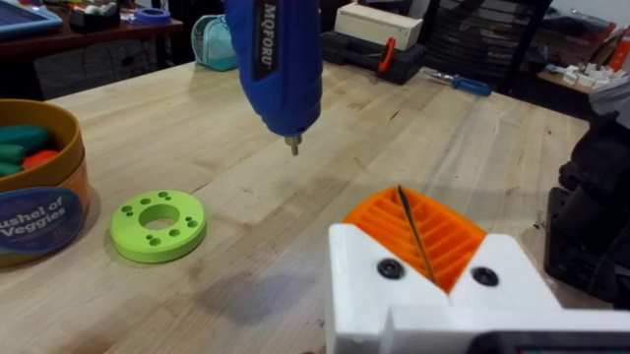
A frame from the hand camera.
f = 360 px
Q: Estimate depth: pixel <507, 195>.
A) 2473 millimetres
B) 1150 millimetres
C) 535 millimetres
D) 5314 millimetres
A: C) 535 millimetres
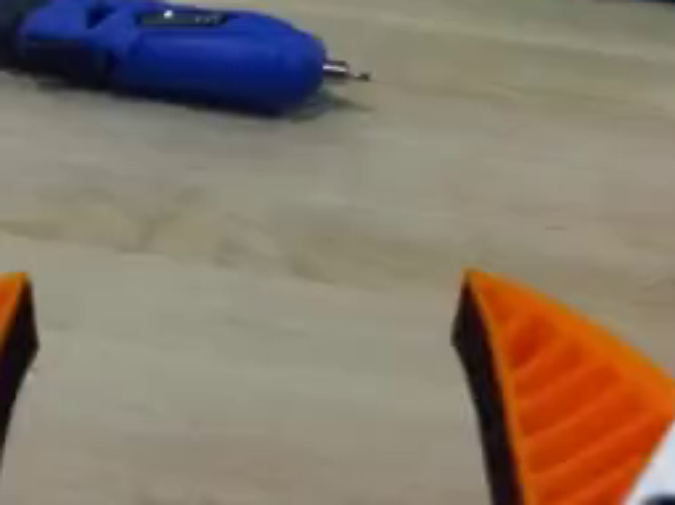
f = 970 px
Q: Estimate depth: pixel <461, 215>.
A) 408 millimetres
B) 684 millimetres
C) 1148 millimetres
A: A) 408 millimetres
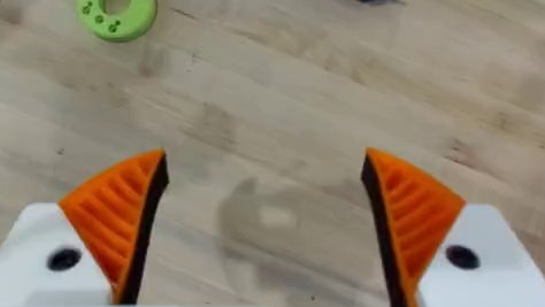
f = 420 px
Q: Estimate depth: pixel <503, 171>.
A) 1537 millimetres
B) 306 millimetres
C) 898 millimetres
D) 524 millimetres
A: D) 524 millimetres
